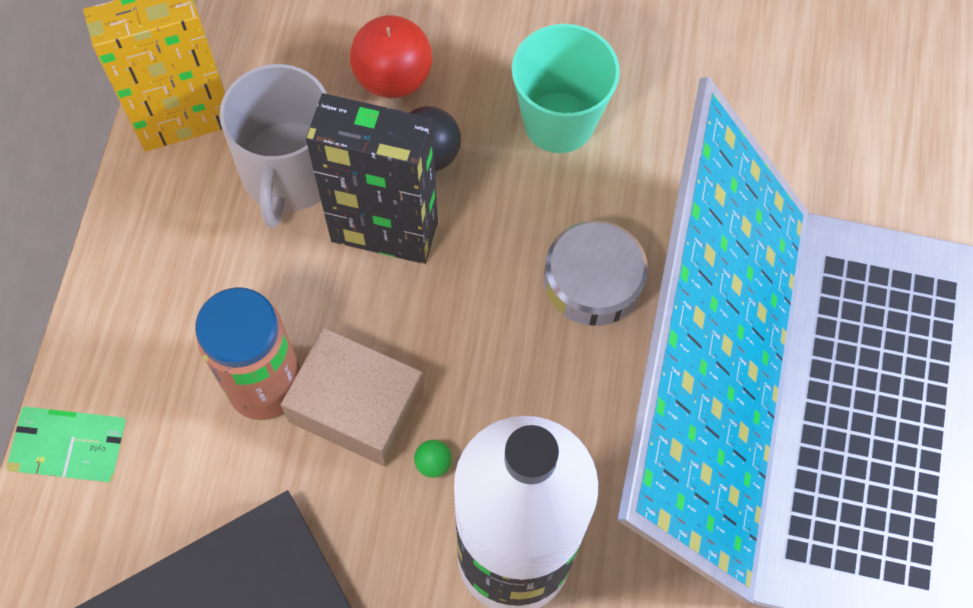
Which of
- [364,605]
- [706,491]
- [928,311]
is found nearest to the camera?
[706,491]

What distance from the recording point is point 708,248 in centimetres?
91.8

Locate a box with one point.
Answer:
(353, 397)

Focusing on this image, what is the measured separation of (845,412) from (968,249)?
0.620ft

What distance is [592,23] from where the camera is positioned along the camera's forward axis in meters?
1.168

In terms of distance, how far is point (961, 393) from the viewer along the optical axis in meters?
1.024

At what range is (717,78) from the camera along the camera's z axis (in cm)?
114.7

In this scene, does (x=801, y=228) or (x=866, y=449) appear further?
(x=801, y=228)

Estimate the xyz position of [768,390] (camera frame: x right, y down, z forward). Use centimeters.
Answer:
(22.4, 6.9, 99.8)

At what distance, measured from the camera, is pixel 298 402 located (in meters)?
0.975

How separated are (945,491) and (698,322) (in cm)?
26.7

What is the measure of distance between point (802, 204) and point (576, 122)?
0.208 metres

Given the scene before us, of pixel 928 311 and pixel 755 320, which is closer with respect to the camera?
pixel 755 320

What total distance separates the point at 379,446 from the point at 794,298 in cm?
36.9

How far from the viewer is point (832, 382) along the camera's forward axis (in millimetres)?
1026

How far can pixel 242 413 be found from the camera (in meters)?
1.008

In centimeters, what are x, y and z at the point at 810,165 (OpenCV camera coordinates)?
(28.8, -12.3, 111.5)

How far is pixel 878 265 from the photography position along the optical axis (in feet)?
3.497
